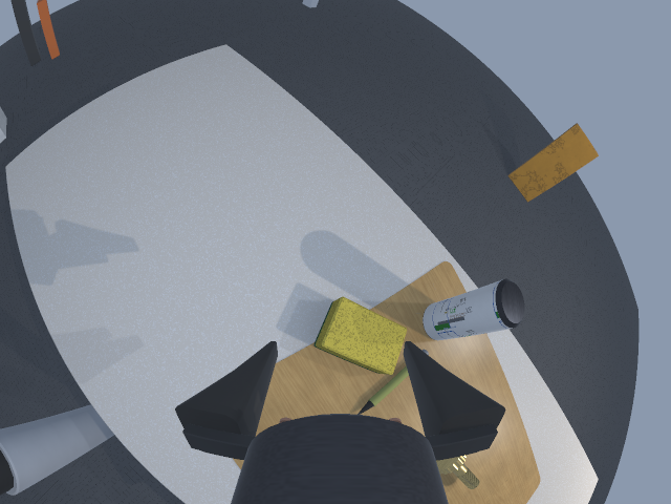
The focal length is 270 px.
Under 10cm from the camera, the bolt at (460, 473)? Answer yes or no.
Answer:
No.
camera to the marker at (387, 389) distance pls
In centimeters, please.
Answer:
Approx. 28.7cm.
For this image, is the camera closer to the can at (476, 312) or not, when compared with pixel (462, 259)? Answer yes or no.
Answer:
Yes.
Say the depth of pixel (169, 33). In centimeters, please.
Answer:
Approx. 118.2cm.
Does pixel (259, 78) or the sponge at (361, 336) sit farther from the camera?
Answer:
Pixel (259, 78).
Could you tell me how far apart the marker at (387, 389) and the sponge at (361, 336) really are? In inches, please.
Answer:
Approx. 3.2in.
